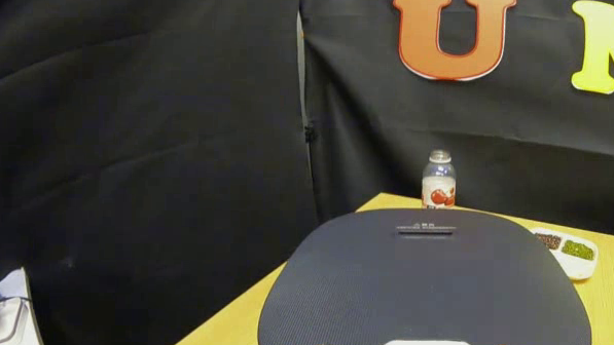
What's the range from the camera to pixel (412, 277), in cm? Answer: Somewhere near 18.8 centimetres.
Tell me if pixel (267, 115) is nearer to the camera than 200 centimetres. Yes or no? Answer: yes
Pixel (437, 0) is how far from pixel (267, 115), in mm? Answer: I get 566 millimetres.
